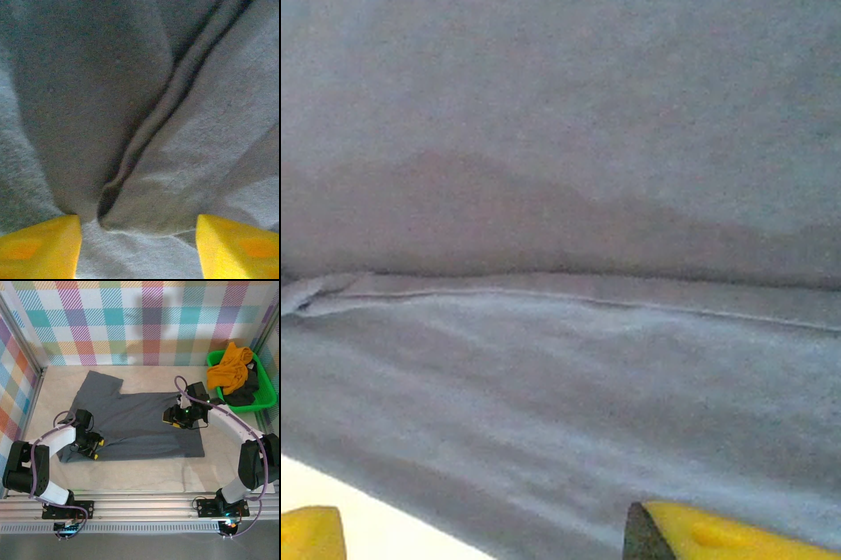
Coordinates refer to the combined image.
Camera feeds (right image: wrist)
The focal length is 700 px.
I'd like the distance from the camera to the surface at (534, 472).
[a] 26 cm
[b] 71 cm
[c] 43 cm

a

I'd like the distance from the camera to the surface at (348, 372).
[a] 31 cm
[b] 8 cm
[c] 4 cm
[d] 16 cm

a

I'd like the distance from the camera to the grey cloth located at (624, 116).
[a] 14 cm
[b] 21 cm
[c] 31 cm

b

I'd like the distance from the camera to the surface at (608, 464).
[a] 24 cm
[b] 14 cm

a

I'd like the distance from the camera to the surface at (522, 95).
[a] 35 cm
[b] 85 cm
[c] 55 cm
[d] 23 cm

d

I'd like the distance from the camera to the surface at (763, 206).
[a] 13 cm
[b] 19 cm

b

